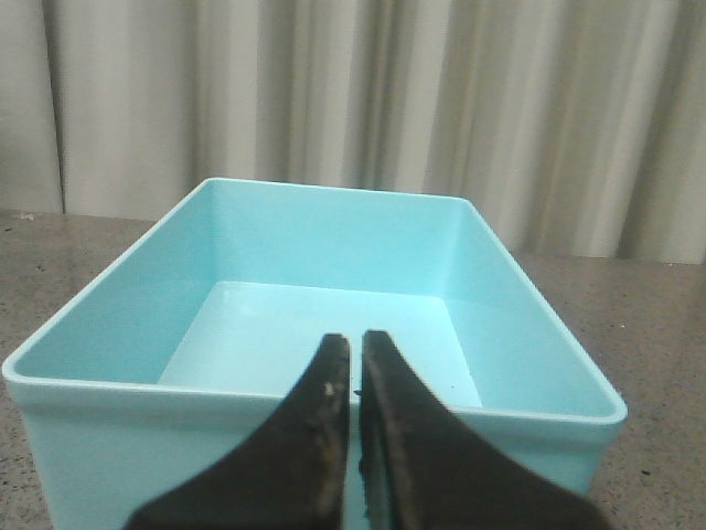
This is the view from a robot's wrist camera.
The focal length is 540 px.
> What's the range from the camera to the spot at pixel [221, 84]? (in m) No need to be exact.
0.65m.
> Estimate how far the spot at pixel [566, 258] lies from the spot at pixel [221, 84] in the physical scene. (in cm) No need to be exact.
48cm.
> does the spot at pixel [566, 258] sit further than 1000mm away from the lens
No.
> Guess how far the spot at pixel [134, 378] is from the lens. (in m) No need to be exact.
0.33m.
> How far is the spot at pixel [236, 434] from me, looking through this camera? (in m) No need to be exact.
0.21m.
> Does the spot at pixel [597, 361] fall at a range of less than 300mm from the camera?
No.
